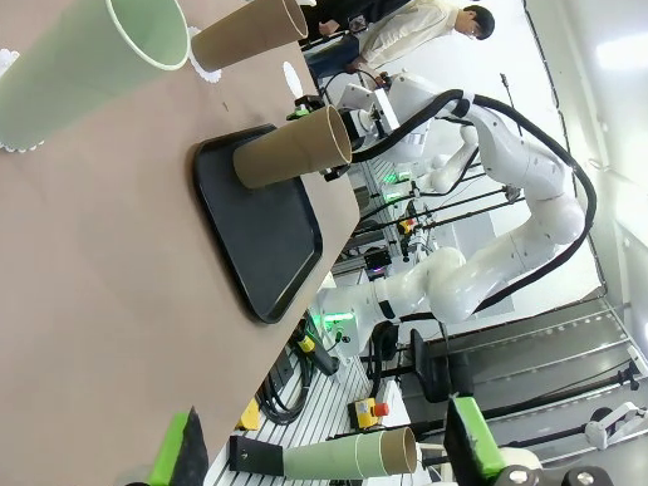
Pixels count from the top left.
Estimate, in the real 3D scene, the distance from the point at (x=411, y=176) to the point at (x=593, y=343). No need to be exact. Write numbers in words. Two hundred forty-two centimetres
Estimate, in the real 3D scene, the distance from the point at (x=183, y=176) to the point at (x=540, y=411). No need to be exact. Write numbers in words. Three hundred thirty-six centimetres
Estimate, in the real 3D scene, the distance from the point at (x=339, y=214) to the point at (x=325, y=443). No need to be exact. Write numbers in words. Fifty-two centimetres
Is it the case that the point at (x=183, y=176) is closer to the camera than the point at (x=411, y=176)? Yes
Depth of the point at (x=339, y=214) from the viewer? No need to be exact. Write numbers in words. One hundred seven centimetres
